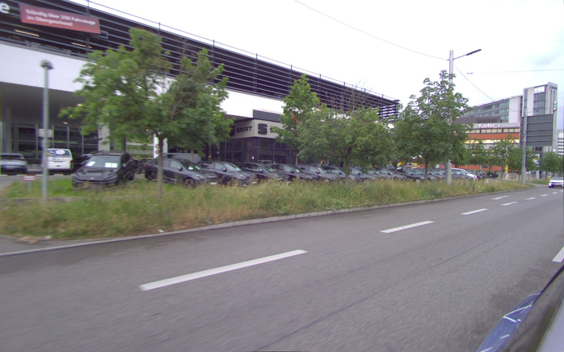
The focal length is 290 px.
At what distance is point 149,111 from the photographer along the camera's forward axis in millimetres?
7303

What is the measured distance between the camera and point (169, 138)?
8.49 m

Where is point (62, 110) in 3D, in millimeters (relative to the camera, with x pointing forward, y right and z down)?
(7455, -5528, -1534)

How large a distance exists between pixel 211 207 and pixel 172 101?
10.8 feet

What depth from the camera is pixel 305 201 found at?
11.2 m

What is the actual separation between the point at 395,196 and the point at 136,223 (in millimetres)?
12778

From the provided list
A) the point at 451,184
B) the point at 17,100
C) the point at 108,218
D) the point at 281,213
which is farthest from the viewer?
the point at 17,100

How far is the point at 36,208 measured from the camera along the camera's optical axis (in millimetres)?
6629

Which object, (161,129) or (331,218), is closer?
(161,129)

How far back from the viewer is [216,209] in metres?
9.06

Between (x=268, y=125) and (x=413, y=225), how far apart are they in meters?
25.9

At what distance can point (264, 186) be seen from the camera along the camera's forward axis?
421 inches

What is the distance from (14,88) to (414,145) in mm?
29575

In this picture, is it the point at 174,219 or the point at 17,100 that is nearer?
the point at 174,219

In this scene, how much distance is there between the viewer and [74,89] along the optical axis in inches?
307

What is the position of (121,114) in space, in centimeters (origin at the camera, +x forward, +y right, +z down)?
(766, -412, -147)

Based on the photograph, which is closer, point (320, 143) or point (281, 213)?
point (281, 213)

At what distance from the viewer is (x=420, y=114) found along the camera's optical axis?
63.5ft

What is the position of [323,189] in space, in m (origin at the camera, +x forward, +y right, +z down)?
(12.53, 1.93, 0.69)

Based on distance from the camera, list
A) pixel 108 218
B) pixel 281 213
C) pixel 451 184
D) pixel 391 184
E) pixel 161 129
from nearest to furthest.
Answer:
pixel 108 218
pixel 161 129
pixel 281 213
pixel 391 184
pixel 451 184

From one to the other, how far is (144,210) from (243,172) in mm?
9901

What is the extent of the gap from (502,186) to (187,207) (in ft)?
103

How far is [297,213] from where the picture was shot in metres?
10.2
